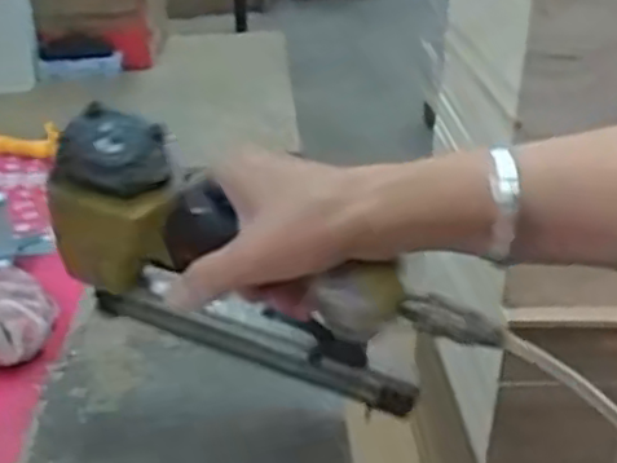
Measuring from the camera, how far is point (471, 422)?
648 millimetres

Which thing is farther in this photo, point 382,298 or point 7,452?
point 7,452

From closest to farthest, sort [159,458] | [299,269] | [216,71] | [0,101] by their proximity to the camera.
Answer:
[299,269] < [159,458] < [0,101] < [216,71]

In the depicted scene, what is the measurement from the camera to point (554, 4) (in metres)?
0.529

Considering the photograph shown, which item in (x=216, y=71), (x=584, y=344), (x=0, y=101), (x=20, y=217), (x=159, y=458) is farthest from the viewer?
(x=216, y=71)

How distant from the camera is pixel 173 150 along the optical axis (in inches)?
17.23

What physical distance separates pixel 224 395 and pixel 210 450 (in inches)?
2.53

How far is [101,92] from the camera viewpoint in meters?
1.271

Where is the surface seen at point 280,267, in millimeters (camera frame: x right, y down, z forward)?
(-14, 18, 423)

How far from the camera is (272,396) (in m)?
0.610

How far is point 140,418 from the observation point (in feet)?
1.836

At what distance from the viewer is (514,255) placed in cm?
40.7

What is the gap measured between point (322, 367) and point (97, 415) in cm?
16.3

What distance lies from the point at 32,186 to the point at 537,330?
22.60 inches

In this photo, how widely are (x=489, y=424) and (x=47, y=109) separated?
841 mm

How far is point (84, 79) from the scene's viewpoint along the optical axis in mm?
1275

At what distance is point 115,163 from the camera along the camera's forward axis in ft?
1.373

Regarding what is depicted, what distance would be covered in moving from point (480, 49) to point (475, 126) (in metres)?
0.096

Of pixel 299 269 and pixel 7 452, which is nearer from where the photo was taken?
pixel 299 269

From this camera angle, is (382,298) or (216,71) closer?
(382,298)

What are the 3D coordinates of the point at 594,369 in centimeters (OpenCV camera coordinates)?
(21.1, 10.2, 62.6)

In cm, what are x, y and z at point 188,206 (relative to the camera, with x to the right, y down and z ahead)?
(-6.4, -1.3, 44.4)

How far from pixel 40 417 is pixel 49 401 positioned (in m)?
0.018
